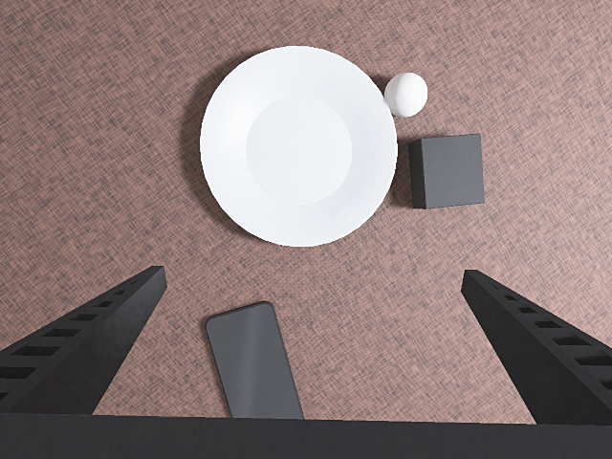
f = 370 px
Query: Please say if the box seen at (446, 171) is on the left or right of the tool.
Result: right
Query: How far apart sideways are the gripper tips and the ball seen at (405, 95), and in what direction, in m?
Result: right: 0.088 m
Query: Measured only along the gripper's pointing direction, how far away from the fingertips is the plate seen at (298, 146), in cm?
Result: approx. 27.6 cm
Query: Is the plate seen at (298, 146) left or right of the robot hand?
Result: left
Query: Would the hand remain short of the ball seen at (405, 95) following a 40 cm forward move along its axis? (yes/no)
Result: no
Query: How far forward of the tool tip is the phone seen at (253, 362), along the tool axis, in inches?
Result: approx. 7.7 in
